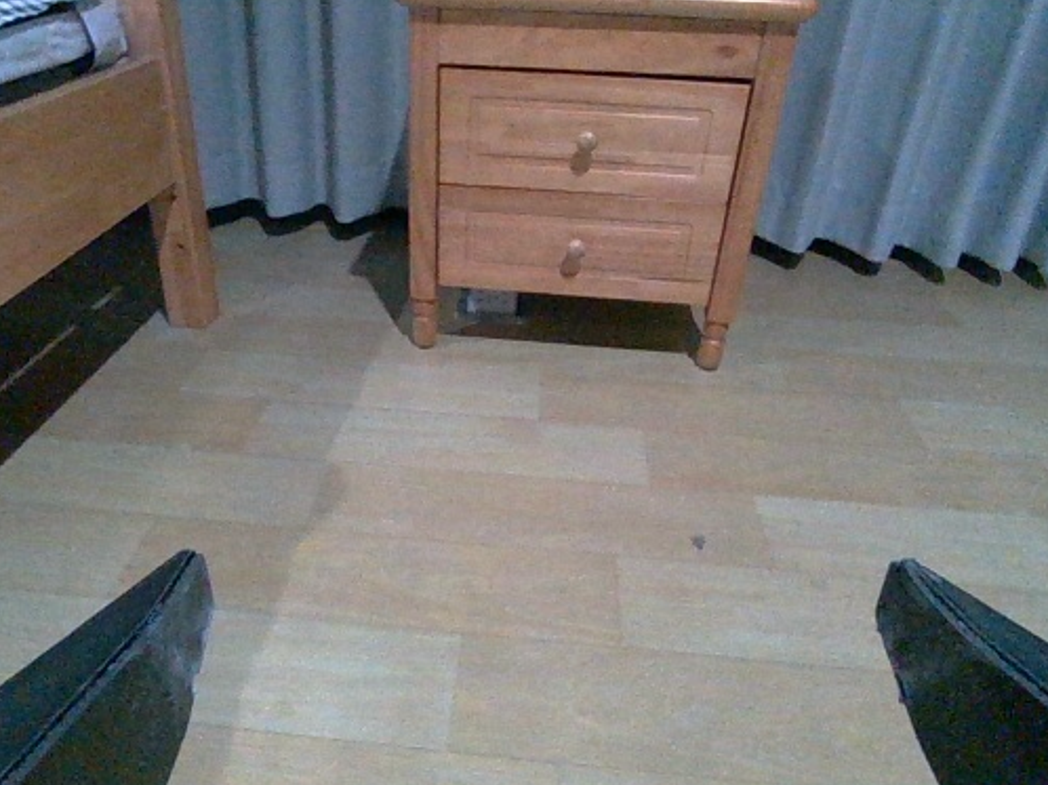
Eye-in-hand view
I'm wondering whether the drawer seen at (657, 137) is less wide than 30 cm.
Yep.
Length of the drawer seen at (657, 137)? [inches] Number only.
14.0
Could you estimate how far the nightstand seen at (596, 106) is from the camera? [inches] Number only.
39.1
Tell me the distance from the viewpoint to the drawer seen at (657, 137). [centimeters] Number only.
100.0
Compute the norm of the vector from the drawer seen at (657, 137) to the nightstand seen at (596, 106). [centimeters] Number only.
8.2
